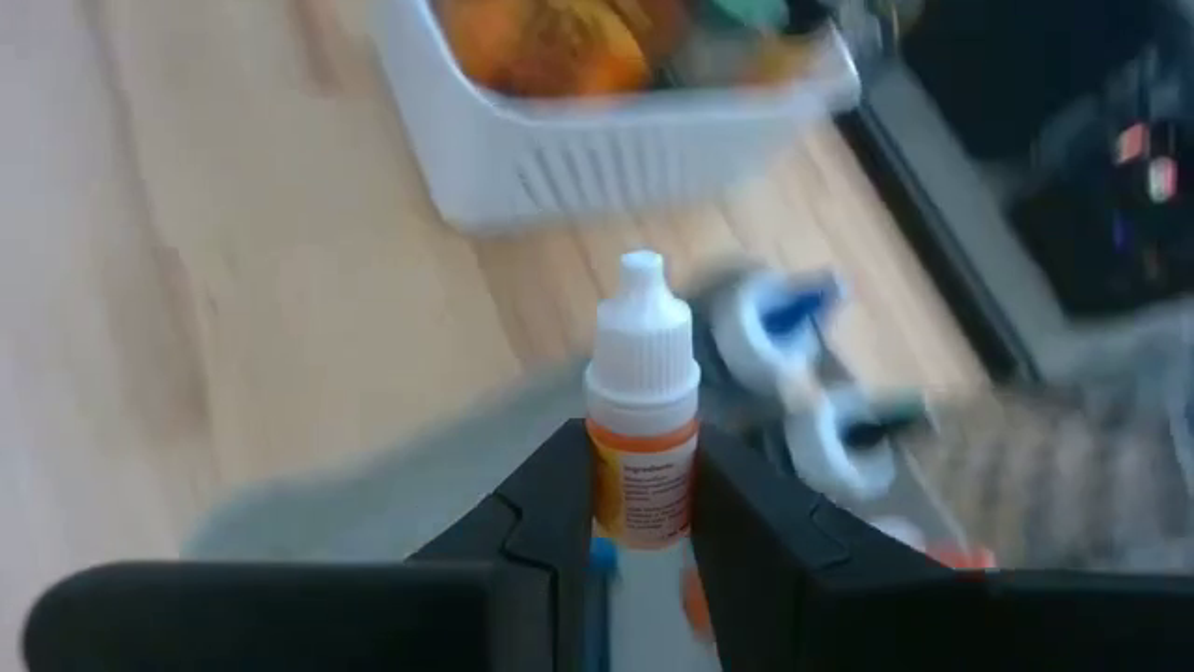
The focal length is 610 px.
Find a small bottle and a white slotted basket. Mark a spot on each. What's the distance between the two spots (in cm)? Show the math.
Small bottle: at (644, 372), depth: about 8.6 cm
White slotted basket: at (525, 161), depth: about 21.7 cm
Difference across the image: about 7.5 cm
Depth difference = 21.7 - 8.6 = 13.1 cm
Distance = sqrt(difference across the image^2 + depth difference^2) = sqrt(7.5^2 + 13.1^2) = 15.1 cm
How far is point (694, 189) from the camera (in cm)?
30.4
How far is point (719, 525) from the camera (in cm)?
8.2
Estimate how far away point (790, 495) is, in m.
0.07
